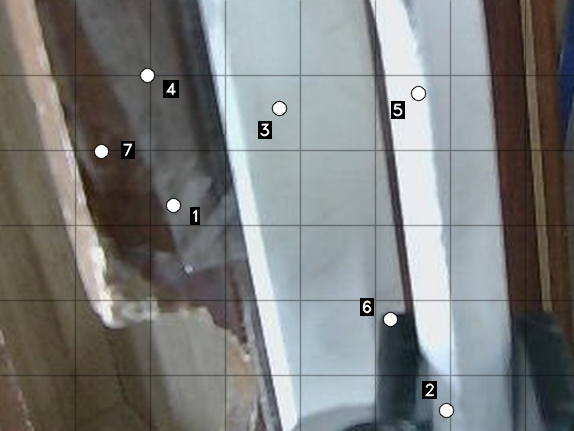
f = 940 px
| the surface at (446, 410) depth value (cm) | 13.6 |
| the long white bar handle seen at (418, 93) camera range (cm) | 11.2 |
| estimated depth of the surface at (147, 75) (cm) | 13.0 |
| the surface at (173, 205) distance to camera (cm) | 13.9 |
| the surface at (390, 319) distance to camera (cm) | 14.8 |
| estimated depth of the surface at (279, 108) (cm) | 13.5 |
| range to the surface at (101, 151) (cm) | 13.1 |
